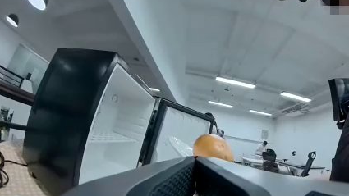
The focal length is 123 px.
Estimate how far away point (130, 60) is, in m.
3.82
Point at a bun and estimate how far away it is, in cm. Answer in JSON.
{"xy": [211, 147], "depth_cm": 20.8}
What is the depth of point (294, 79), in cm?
359.3
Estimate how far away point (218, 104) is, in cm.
584.0
